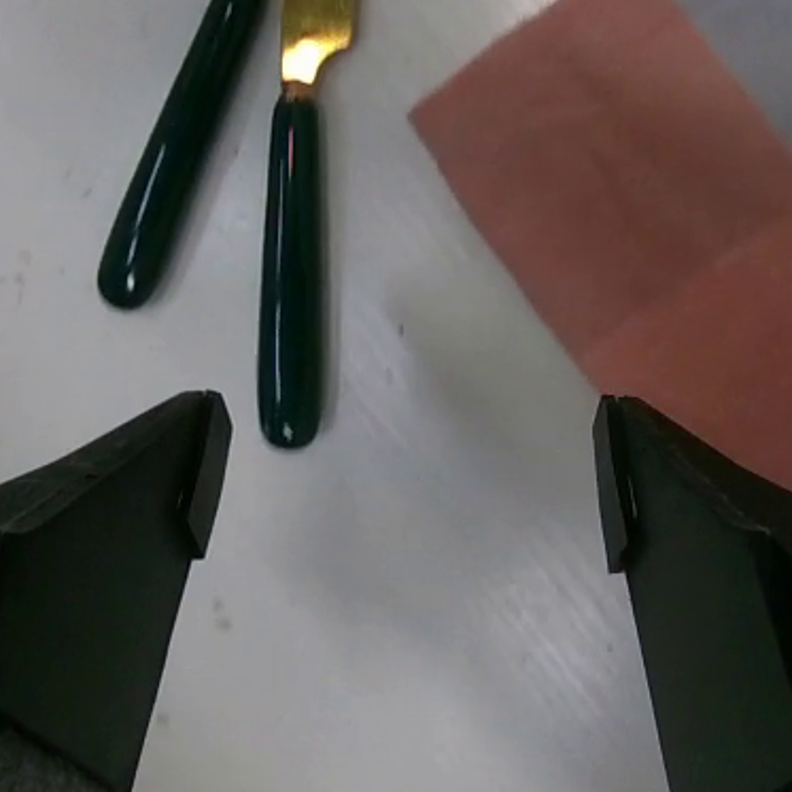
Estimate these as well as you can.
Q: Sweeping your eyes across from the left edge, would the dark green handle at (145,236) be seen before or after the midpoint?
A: Before.
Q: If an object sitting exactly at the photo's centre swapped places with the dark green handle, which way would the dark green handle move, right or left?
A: Right.
